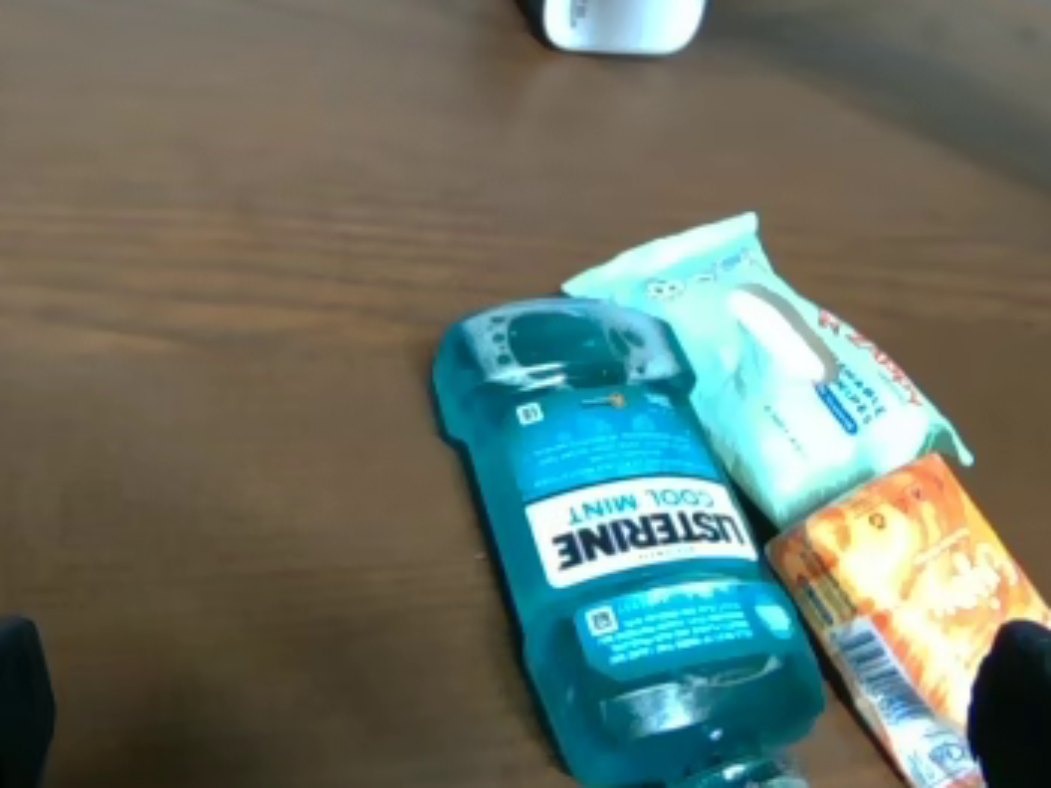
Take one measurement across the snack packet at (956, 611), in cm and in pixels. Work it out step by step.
Physical size ≈ 5.3 cm
Edge pixels: (848, 688), (1018, 567)
Apparent size = √((1018 − 848)² + (688 − 567)²) = 209 px
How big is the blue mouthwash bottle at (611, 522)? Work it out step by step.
Physical size ≈ 13.3 cm
Edge pixels: (521, 302), (712, 766)
Apparent size = √((712 − 521)² + (766 − 302)²) = 502 px
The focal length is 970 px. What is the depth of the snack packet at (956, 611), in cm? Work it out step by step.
Distance from the camera = focal length × physical size / apparent size = 970 × 5.3 / 209 = 24.6 cm
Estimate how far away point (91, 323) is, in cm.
29.4
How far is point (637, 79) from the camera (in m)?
0.48
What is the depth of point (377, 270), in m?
0.34
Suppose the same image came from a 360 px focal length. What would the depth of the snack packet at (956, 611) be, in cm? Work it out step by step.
Distance from the camera = focal length × physical size / apparent size = 360 × 5.3 / 209 = 9.1 cm
